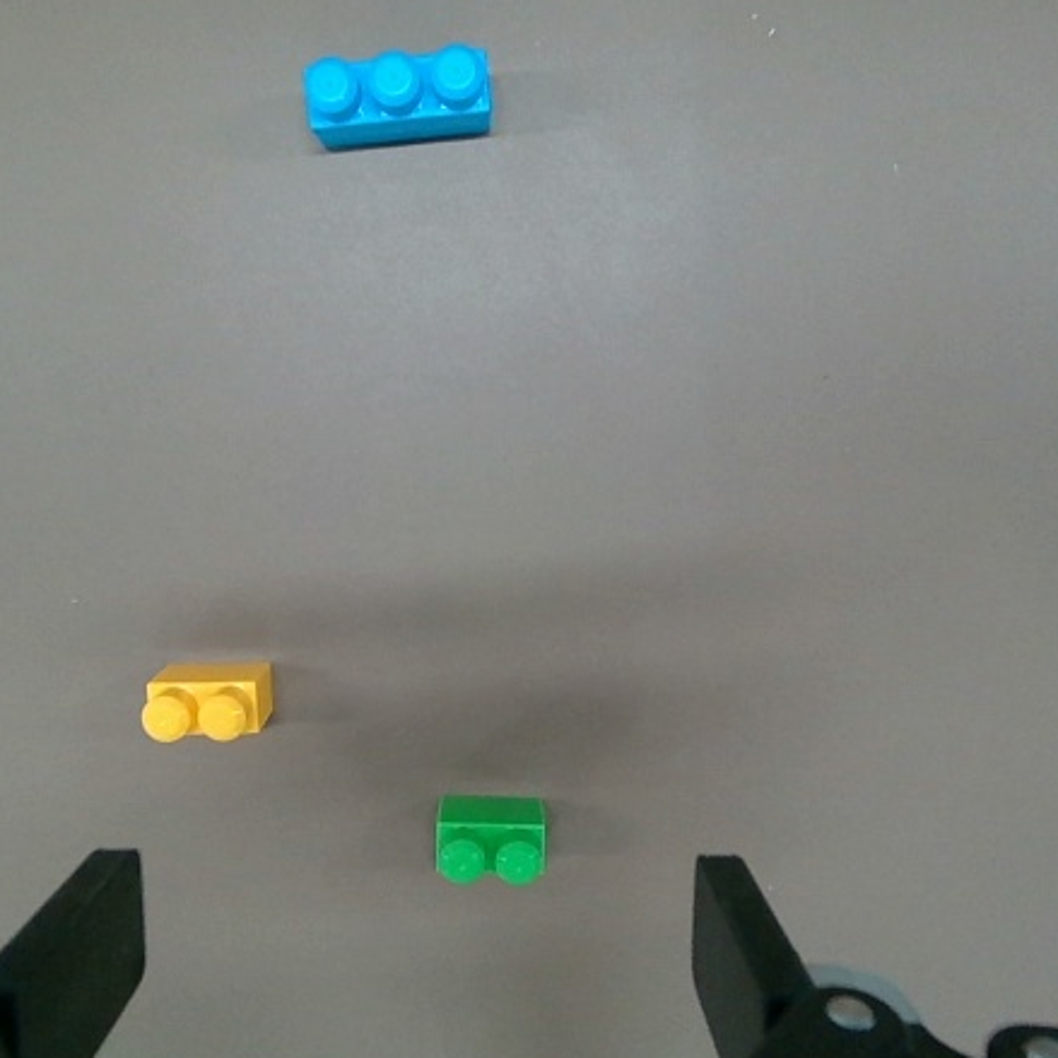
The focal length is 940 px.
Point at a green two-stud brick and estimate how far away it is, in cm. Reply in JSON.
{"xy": [488, 835], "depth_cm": 53.4}
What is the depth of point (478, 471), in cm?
54.5
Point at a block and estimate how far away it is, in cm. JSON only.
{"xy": [391, 100], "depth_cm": 46.9}
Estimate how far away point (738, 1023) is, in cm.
12.9
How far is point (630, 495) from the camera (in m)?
0.547
